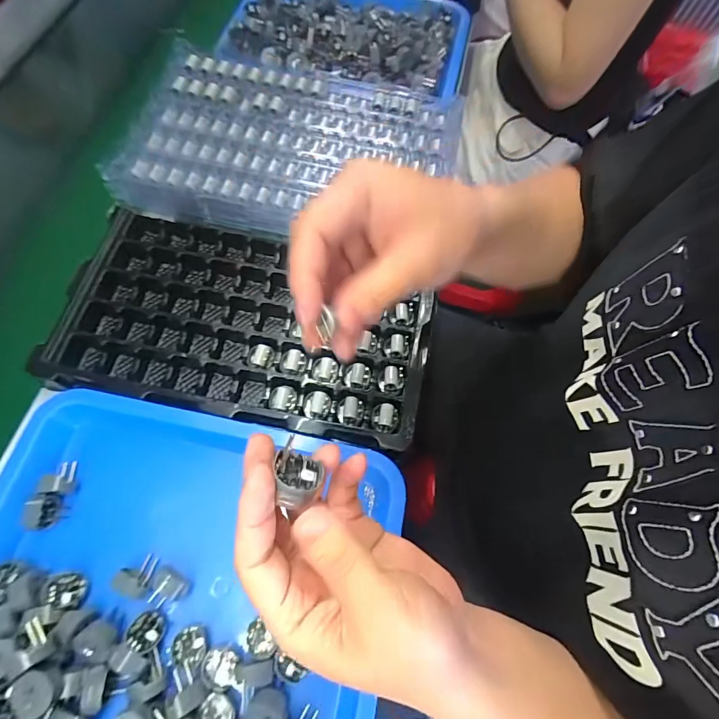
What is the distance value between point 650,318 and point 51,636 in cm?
46.7

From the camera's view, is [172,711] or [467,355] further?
[467,355]

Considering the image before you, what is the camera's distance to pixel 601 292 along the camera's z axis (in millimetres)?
315

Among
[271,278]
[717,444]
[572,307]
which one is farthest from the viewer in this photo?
[271,278]

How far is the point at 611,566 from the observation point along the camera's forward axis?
24.4 centimetres

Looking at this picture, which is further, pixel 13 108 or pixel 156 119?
pixel 13 108

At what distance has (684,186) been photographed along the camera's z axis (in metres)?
0.27

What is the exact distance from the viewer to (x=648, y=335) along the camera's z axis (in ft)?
0.84

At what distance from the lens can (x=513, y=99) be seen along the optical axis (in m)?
0.73

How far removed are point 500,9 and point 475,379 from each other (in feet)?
2.98

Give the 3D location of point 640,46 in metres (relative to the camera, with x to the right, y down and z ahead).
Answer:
(0.414, -0.461, 0.593)

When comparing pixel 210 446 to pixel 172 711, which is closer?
pixel 172 711

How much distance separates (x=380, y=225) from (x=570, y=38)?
1.847ft

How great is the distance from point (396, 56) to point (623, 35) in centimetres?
30.2

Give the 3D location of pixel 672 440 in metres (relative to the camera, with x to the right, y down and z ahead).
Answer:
(0.184, 0.048, 0.237)

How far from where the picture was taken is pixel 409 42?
0.56 meters

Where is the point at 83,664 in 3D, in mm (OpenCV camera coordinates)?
(-207, 229, 302)

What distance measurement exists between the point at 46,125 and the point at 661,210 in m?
1.67

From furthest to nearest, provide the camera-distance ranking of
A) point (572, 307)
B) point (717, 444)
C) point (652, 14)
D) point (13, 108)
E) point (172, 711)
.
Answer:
point (13, 108)
point (652, 14)
point (572, 307)
point (172, 711)
point (717, 444)

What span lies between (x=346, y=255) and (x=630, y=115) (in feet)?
2.61

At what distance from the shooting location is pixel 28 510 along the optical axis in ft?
1.08

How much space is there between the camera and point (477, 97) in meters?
0.79

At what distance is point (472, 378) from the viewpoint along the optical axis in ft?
1.76
